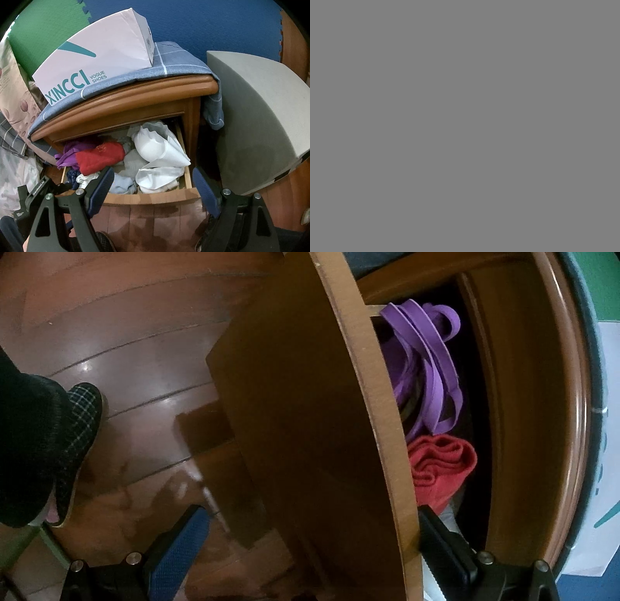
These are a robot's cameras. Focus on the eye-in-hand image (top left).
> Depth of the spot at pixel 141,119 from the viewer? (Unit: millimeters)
Roughly 228 mm
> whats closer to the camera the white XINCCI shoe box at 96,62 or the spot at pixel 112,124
The white XINCCI shoe box at 96,62
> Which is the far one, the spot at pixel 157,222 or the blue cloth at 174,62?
The spot at pixel 157,222
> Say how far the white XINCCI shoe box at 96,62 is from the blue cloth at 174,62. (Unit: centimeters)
Roughly 13.8 cm
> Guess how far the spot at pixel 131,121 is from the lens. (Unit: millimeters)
Roughly 231 mm
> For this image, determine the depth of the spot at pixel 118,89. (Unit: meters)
Roughly 0.157 m
